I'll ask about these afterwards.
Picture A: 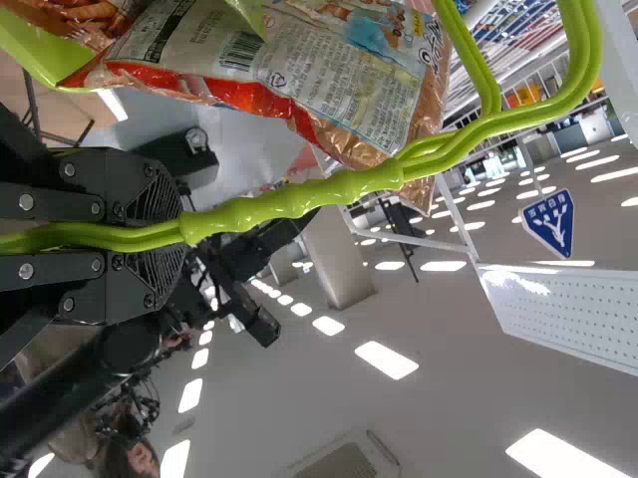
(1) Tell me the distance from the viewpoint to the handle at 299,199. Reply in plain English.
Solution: Around 14 cm.
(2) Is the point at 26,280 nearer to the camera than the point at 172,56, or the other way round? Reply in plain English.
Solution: The point at 26,280 is nearer the lens.
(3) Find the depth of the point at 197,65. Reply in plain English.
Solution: Maybe 23 cm.
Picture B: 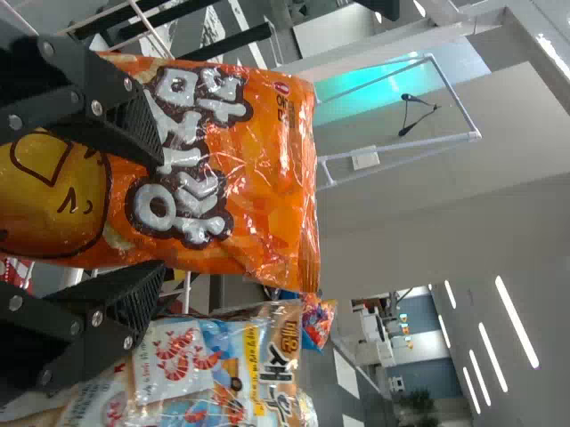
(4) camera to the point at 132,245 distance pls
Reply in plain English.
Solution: Maybe 19 cm.
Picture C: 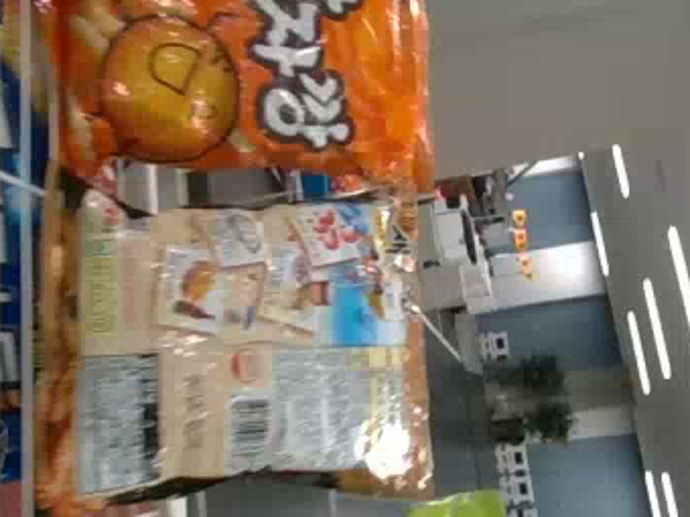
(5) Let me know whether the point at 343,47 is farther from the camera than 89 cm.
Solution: no
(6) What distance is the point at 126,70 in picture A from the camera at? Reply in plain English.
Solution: Around 24 cm.
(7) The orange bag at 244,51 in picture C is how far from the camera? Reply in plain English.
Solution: I'd estimate 42 cm.
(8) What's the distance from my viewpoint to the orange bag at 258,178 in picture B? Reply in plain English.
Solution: 21 cm from the camera.
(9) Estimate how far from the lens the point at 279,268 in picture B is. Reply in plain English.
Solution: It's roughly 20 cm from the lens.
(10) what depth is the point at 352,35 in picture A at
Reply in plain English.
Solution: Looks like 24 cm.
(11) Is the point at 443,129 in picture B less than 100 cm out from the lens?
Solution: no
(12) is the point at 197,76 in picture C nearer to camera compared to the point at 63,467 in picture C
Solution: no
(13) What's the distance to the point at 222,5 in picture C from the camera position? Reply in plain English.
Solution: 41 cm or so.
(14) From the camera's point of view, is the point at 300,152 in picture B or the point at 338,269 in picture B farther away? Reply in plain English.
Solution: The point at 338,269 in picture B sits farther back.
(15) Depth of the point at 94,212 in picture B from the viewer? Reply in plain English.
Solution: Roughly 18 cm.
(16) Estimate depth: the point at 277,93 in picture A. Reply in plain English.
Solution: About 23 cm.
